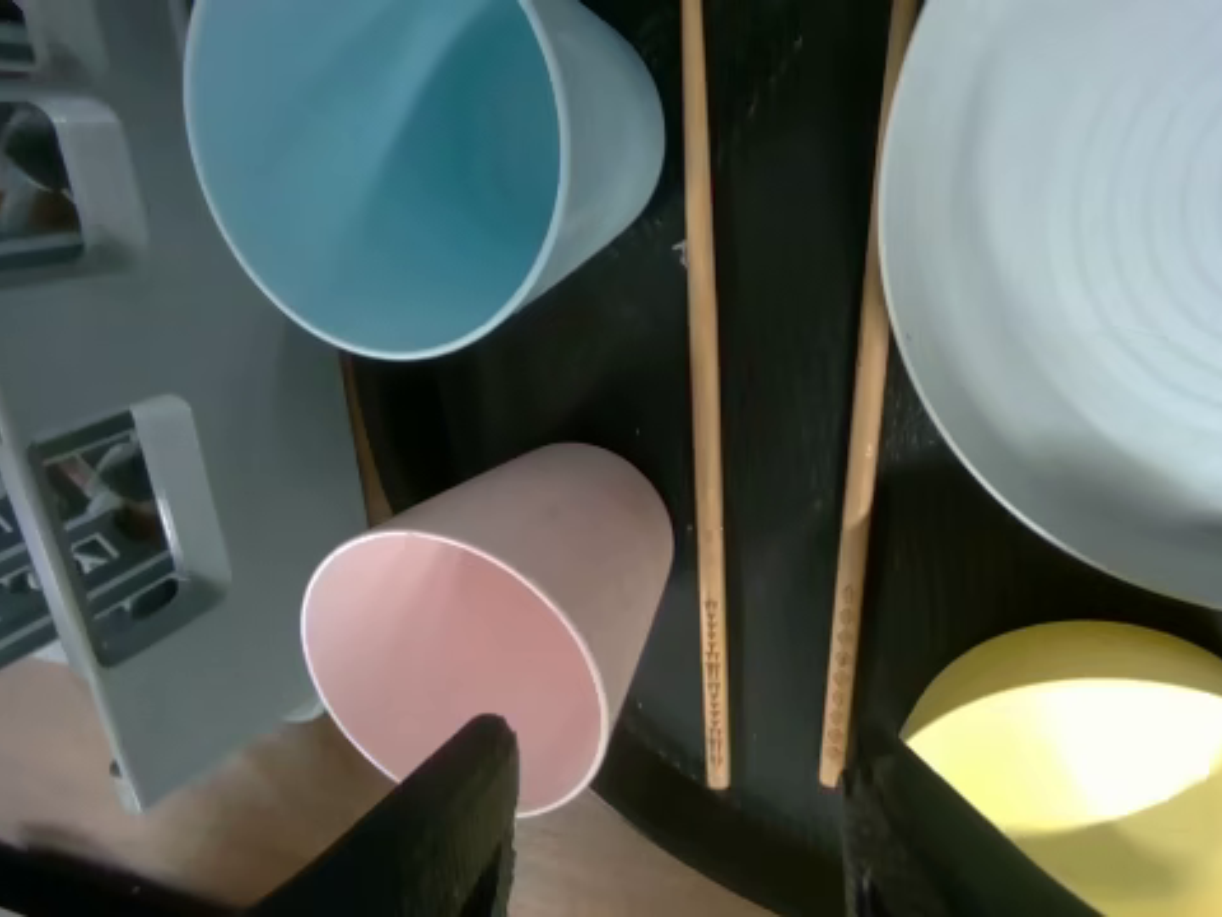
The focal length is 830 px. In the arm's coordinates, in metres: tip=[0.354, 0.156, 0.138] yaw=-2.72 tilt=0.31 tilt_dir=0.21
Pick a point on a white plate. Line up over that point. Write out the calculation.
White plate: at (1213, 281)
Where the gripper would land: (831, 407)
Gap right in the picture: about 0.083 m
Gap up in the picture: about 0.038 m
Picture right, in the arm's axes = (cos(yaw), sin(yaw)) = (cos(-2.72), sin(-2.72)) = (-0.912, -0.409)
Picture up, in the arm's axes = (-sin(yaw), cos(yaw)) = (0.409, -0.912)
Move = gap right * picture right + gap up * picture up = 0.083 * (-0.912, -0.409) + 0.038 * (0.409, -0.912) = (-0.060, -0.069) m
Target = tip + move = (0.354, 0.156) + (-0.060, -0.069) = (0.294, 0.087) m
Distance to move = sqrt((-0.060)^2 + (-0.069)^2) = 0.091 m
Lined up already (within 0.02 m)? 0.091 >= 0.02, so no
